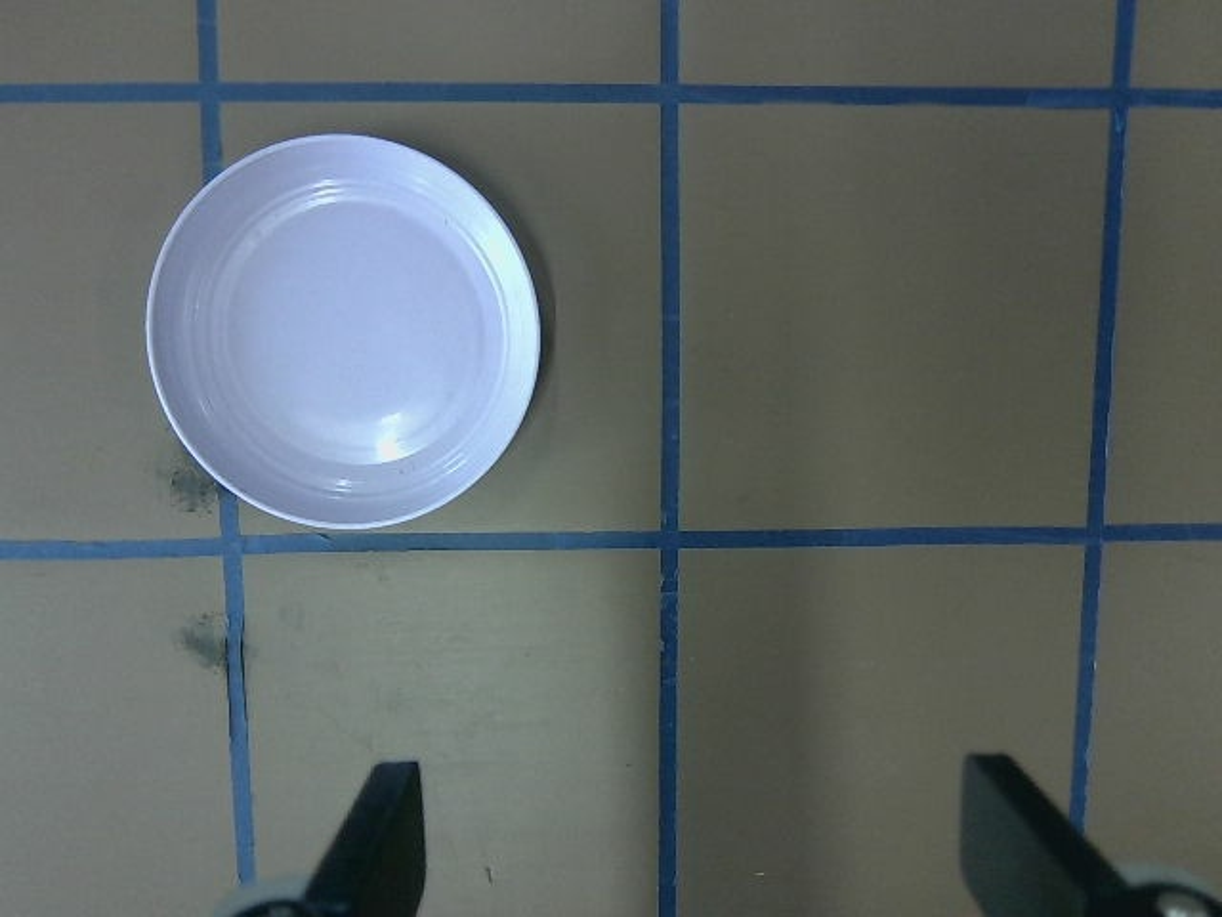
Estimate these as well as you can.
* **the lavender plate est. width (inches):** 7.8
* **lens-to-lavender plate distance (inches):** 18.5
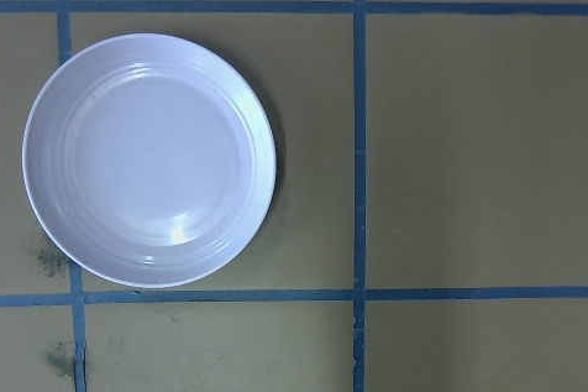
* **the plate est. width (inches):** 7.8
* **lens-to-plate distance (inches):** 18.6
